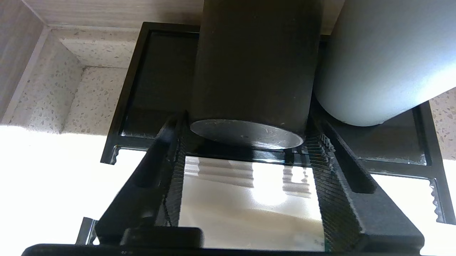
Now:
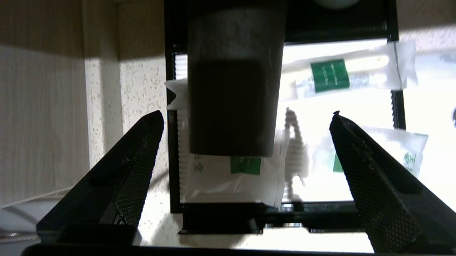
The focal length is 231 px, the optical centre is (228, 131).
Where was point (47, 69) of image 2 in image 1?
out of view
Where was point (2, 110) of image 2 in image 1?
out of view
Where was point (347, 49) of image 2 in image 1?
hidden
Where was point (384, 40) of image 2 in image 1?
[426, 181]
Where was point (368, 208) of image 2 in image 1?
on the gripper
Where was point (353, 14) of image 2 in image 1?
[378, 136]
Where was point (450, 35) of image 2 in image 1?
out of view
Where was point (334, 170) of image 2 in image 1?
out of view
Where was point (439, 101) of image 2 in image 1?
out of view
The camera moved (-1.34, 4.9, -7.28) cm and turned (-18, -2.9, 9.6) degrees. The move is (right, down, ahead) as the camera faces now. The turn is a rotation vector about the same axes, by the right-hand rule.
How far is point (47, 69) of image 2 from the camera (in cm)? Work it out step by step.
Match in image 1: out of view, so can't triangulate
Depth by eye ≈ 20.7 cm
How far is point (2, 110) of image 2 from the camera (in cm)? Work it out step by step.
Match in image 1: out of view, so can't triangulate
Depth by eye ≈ 16.9 cm
